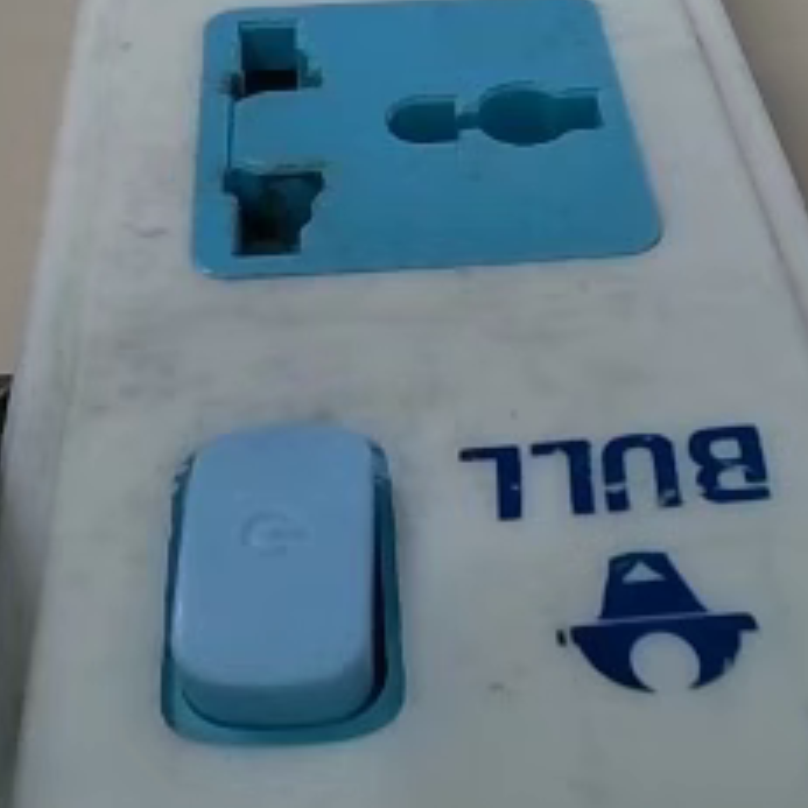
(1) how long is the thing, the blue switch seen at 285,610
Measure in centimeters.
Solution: 1.7 cm
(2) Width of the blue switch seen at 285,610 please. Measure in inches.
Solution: 0.4 in
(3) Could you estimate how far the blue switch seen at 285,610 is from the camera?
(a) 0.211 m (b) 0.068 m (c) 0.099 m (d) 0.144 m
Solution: b
